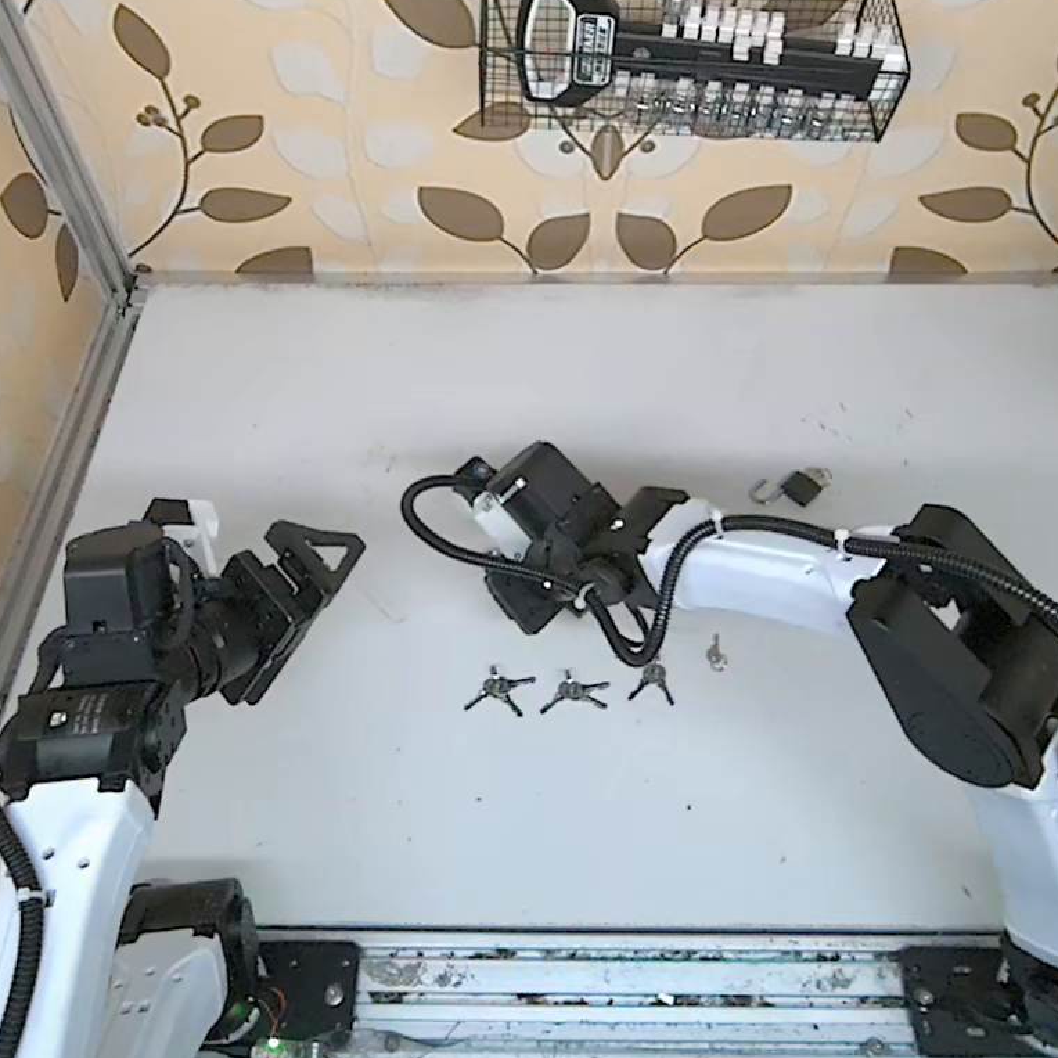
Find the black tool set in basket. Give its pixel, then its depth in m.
(576, 45), 0.858 m
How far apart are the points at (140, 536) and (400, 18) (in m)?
0.606
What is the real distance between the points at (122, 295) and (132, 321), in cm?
7.0
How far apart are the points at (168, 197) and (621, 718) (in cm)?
77.7
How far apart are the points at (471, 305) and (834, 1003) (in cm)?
78.3
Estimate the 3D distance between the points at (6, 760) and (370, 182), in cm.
75.8
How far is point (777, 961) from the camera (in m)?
0.775
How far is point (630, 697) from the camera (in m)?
0.903
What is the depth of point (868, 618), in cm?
52.4
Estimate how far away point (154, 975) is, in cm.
60.9
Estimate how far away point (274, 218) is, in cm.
120.3
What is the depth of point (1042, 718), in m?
0.541
